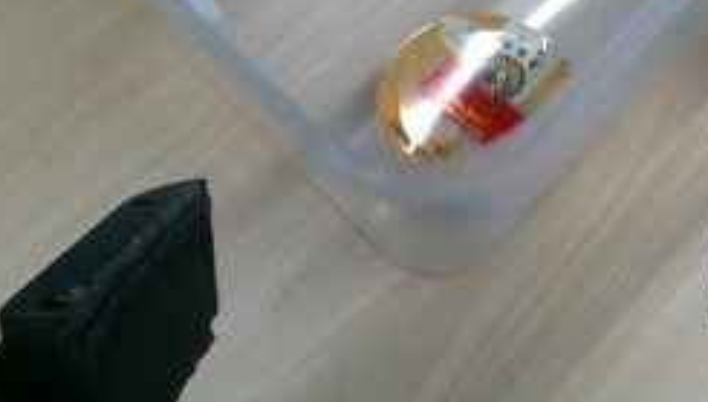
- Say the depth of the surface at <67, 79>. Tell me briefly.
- Approximately 27.5 centimetres.
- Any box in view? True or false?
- true
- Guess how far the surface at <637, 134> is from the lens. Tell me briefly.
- 22.5 centimetres, roughly.
